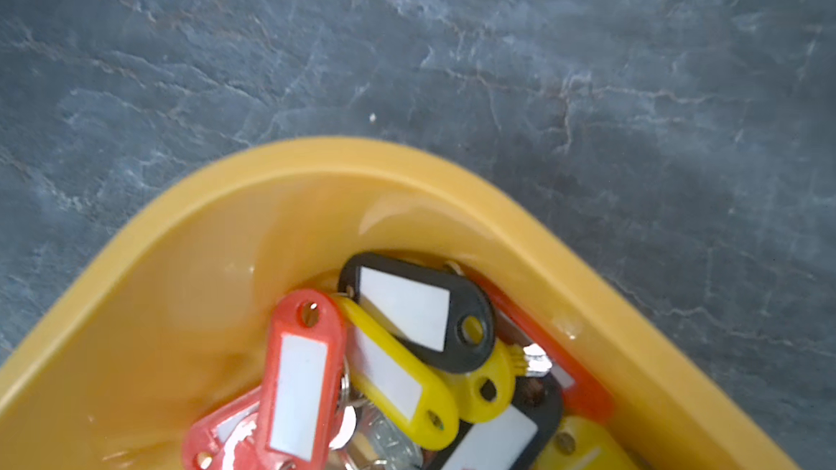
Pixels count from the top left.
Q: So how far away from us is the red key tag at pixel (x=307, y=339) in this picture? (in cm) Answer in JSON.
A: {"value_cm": 12.4}
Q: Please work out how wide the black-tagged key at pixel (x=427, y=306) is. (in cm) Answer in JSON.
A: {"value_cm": 2.1}
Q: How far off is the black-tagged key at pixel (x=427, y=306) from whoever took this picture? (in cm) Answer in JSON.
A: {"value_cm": 11.7}
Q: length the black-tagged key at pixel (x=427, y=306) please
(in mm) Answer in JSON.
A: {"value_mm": 40}
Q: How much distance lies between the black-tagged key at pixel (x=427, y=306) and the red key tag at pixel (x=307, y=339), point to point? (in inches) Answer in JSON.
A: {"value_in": 1.3}
